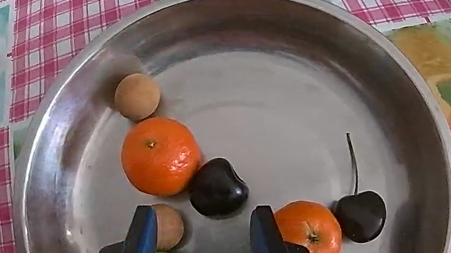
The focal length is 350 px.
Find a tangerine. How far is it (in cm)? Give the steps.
Position in the image: (159, 155)
Endpoints: (141, 191), (177, 121)
Size in the image = sqrt((177 - 141)^2 + (191 - 121)^2) = 79 px
True size ≈ 4.0 cm
Depth = focal length * true size / size in the image = 350 * 4.0 / 79 = 17.7 cm
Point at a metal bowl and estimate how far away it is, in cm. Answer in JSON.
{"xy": [270, 75], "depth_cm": 20.7}
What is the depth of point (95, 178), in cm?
20.2
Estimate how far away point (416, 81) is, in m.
0.161
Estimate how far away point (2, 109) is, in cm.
23.2
